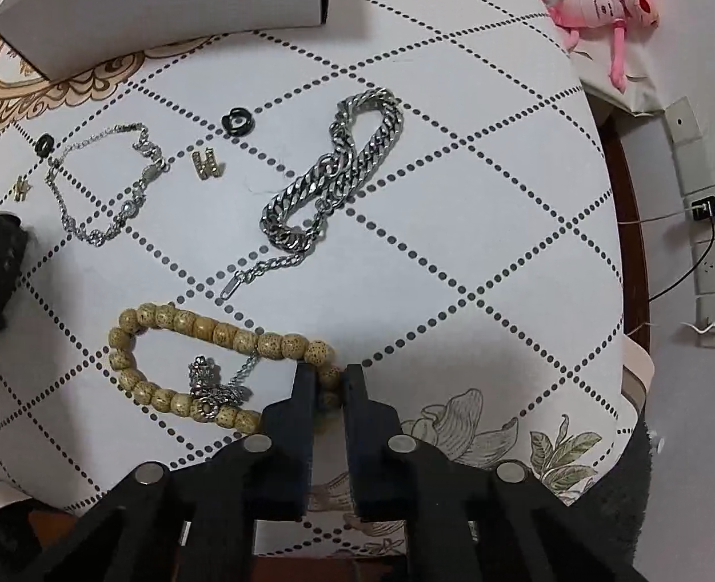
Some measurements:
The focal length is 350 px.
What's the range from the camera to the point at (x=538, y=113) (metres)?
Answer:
Roughly 0.146 m from the viewpoint.
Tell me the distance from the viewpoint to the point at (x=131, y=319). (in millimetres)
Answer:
121 mm from the camera.
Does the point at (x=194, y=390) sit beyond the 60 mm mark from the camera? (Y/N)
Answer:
Y
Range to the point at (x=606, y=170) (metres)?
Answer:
0.147 m.
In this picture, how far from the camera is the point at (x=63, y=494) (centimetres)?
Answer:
Its depth is about 11.0 cm.
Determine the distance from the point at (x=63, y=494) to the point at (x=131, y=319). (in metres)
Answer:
Somewhere around 0.112 m.
